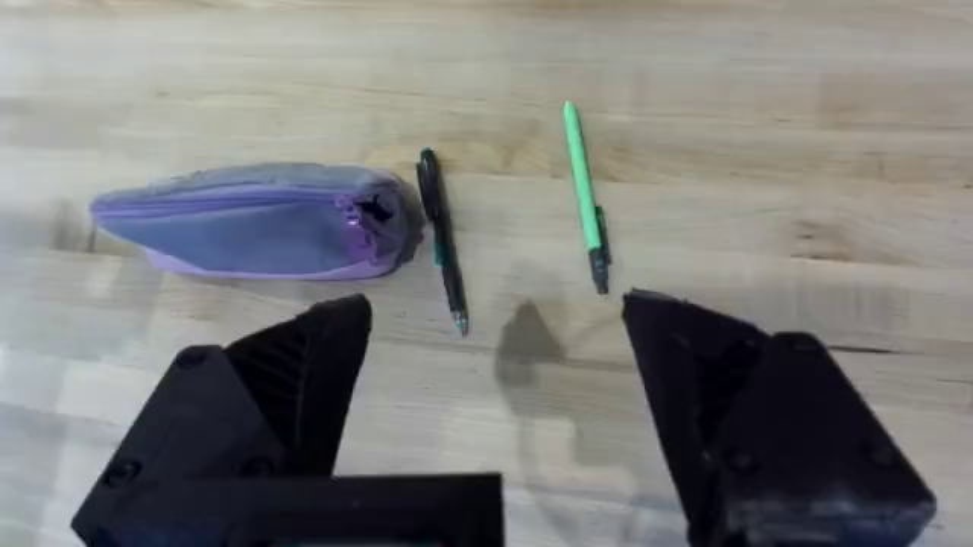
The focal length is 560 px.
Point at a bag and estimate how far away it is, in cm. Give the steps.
Pixel: (251, 222)
Edges: (93, 221), (421, 221)
Apparent span = 421 − 93 = 328 px
True span ≈ 22.7 cm
Depth = focal length × true span / apparent span = 560 × 22.7 / 328 = 38.8 cm
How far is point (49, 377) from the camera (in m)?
0.477
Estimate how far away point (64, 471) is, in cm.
46.4
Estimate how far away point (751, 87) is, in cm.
39.8
